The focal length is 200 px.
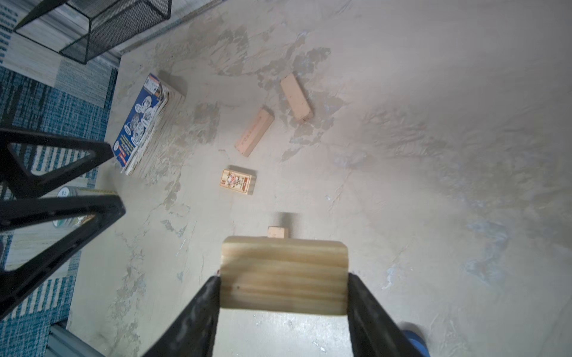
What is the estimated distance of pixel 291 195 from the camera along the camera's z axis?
0.954ft

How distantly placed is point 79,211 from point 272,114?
260mm

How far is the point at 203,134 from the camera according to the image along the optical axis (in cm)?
39.2

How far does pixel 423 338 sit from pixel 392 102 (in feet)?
0.81

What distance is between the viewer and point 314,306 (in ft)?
0.30

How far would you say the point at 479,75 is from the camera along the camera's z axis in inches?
8.63

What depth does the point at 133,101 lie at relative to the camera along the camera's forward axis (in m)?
0.53

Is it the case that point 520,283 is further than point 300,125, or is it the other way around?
point 300,125

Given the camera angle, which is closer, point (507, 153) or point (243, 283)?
point (243, 283)

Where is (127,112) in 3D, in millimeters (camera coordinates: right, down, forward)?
(-417, -158, 538)

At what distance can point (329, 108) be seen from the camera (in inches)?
11.32

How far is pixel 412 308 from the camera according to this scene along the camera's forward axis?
0.21 meters

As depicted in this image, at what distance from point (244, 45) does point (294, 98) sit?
17.7cm

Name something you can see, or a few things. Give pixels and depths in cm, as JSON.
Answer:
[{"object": "tabletop", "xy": [433, 155], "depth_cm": 22.5}, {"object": "held bar", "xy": [284, 275], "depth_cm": 9.3}]

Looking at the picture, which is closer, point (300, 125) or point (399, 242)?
point (399, 242)

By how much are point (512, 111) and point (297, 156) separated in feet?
0.76

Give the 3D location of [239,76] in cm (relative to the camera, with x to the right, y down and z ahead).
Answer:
(-8.0, -17.4, 37.6)

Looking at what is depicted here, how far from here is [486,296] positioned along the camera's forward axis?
0.19m
